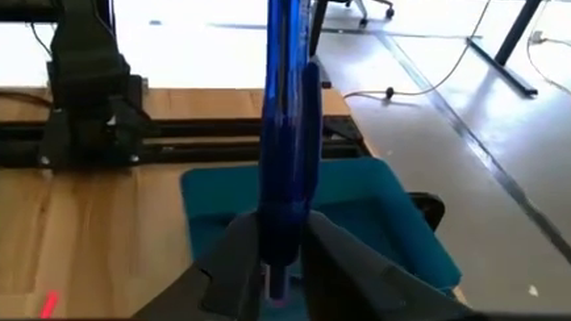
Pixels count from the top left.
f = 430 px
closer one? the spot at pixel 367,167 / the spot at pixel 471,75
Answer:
the spot at pixel 367,167
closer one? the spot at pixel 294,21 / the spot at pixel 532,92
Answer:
the spot at pixel 294,21
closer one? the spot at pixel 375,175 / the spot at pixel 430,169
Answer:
the spot at pixel 375,175
